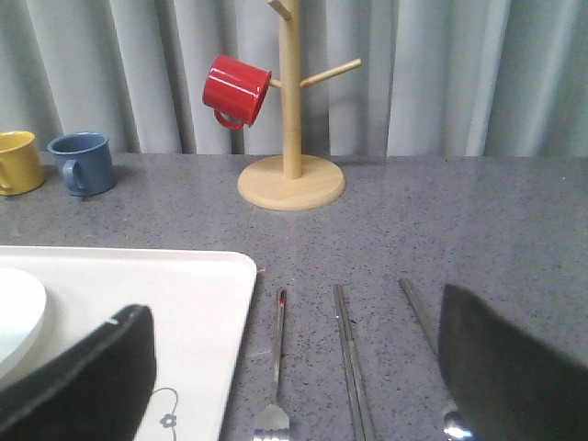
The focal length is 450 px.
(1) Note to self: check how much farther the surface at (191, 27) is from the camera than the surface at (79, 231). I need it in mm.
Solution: 88
